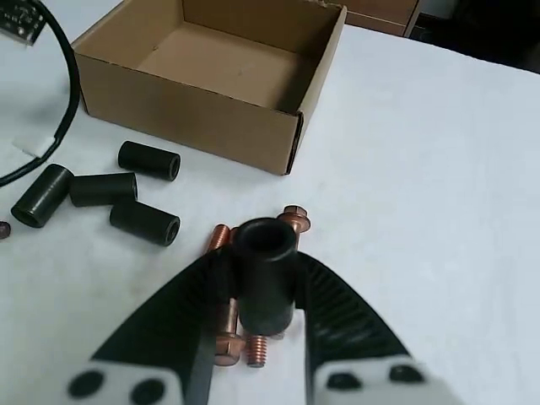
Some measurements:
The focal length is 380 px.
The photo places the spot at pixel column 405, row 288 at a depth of 0.222 m.
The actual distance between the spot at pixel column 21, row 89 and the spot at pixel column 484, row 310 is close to 0.344 m.
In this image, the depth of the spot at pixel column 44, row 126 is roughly 0.261 m.
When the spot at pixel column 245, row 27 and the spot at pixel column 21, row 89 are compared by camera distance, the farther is the spot at pixel column 245, row 27.
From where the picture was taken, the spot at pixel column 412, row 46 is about 0.398 m away.
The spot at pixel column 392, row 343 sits 0.089 m from the camera.
